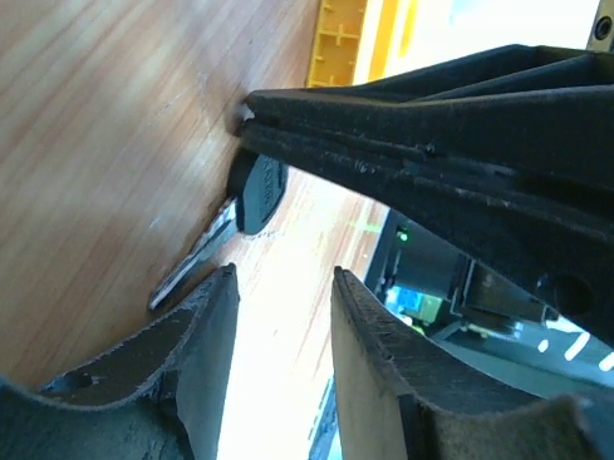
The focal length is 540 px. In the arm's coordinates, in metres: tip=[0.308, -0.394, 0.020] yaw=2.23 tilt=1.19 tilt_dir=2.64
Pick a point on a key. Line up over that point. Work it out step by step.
Key: at (258, 171)
Going straight down, the gripper lands at: (231, 263)
Offset right in the image ~ 0.005 m
Offset up in the image ~ 0.028 m
Image right, in the arm's axes = (cos(yaw), sin(yaw)) = (cos(2.23), sin(2.23)) = (-0.612, 0.790)
Image up, in the arm's axes = (-sin(yaw), cos(yaw)) = (-0.790, -0.612)
Move = offset right * image right + offset up * image up = 0.005 * (-0.612, 0.790) + 0.028 * (-0.790, -0.612) = (-0.025, -0.013) m
Target = tip + move = (0.308, -0.394) + (-0.025, -0.013) = (0.283, -0.407) m
Distance to move = sqrt((-0.025)**2 + (-0.013)**2) = 0.028 m
Already lined up (within 0.02 m)? 0.028 >= 0.02, so no
